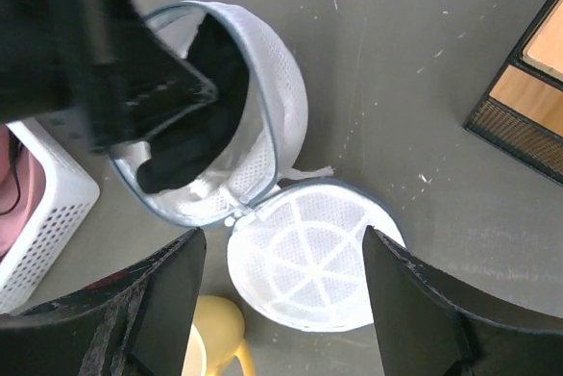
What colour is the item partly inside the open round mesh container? Black
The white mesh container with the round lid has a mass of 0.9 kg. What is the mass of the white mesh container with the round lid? The white mesh container has a mass of 0.9 kg.
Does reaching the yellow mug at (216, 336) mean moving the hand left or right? For the yellow mug at (216, 336), it's left.
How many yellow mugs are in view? One
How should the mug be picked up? Grip it by its handle or around its body and keep it steady so it doesn't knock against anything.
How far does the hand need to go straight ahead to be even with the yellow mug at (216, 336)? Something like 2.9 centimetres.
